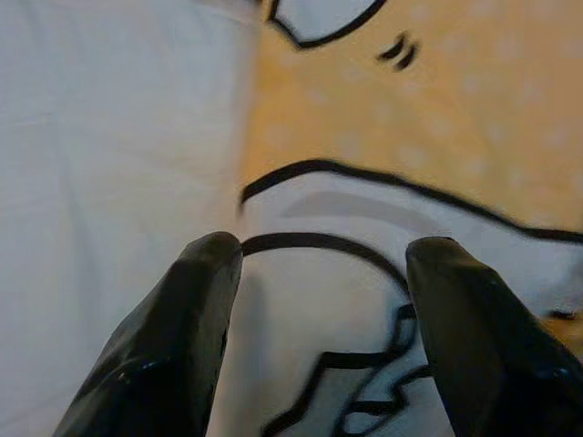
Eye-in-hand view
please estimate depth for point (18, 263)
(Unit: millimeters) About 146 millimeters
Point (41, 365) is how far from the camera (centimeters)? About 13.4 centimeters
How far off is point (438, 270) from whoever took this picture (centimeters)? About 8.5 centimeters
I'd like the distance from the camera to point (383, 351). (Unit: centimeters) About 14.1 centimeters
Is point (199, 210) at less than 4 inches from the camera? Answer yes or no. No
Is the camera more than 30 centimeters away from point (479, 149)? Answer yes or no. No
